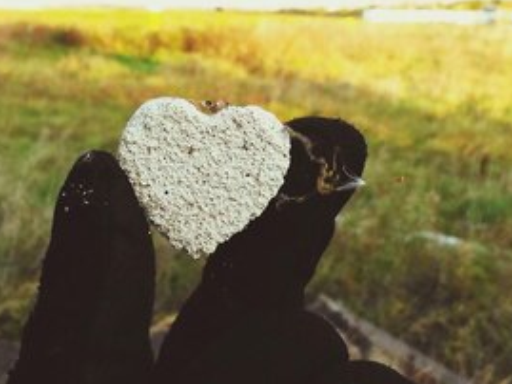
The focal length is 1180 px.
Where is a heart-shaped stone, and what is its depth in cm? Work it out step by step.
Position in the image: (202, 168)
Endpoints: (122, 168), (286, 168)
Span in the image = 286 - 122 = 164 px
Physical span ≈ 3.3 cm
Depth = focal length · physical span / span in the image = 1180 · 3.3 / 164 = 23.7 cm
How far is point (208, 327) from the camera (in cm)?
24.5
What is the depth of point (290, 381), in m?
0.24
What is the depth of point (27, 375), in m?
0.24
